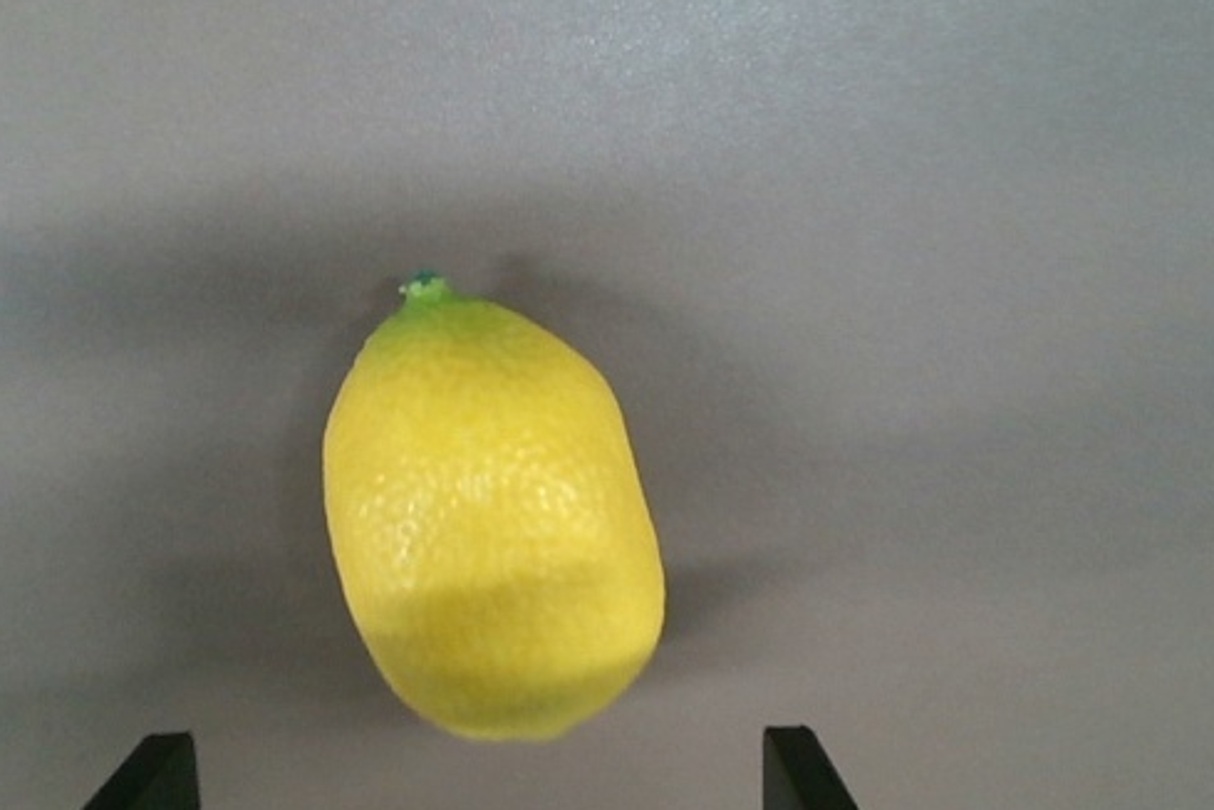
The length of the lemon at pixel (486, 513) is about 3.6 inches.
Edge to edge, the lemon at pixel (486, 513) spans 2.2 inches.
